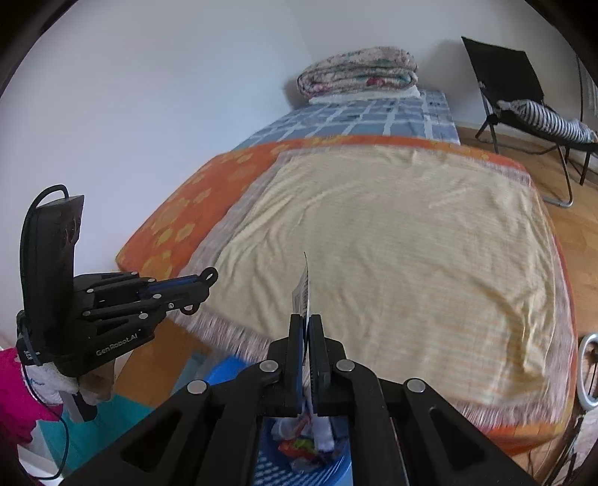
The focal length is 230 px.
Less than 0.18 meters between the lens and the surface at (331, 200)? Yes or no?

No

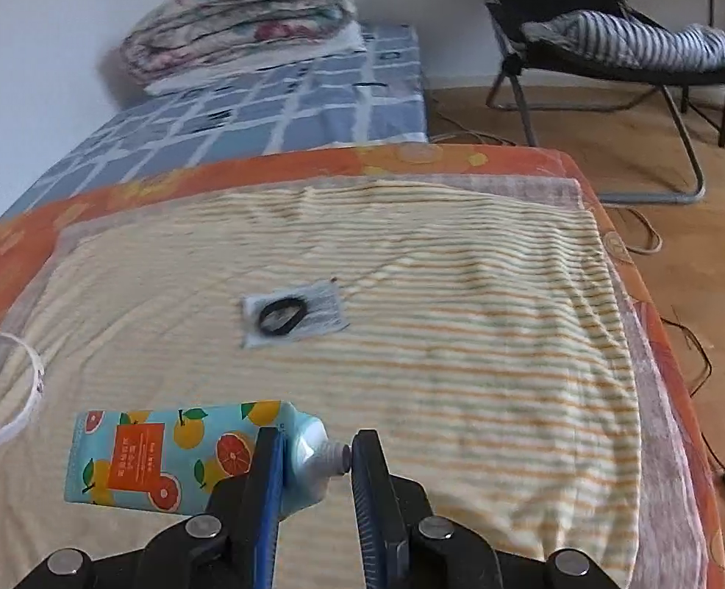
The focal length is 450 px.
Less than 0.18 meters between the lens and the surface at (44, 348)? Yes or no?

No

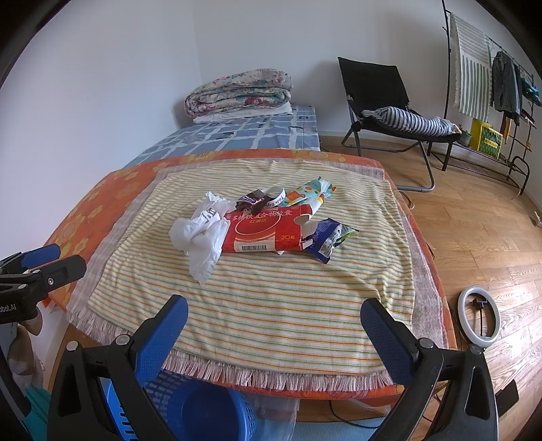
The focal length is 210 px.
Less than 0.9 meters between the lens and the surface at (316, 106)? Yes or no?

No

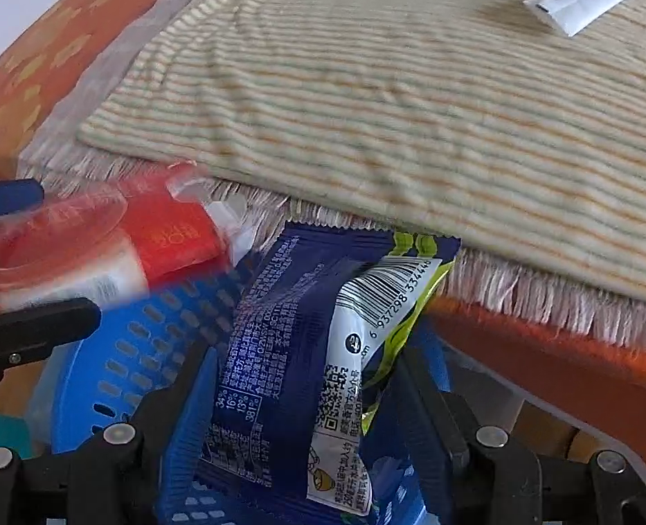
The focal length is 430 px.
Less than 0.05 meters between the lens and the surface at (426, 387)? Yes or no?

No

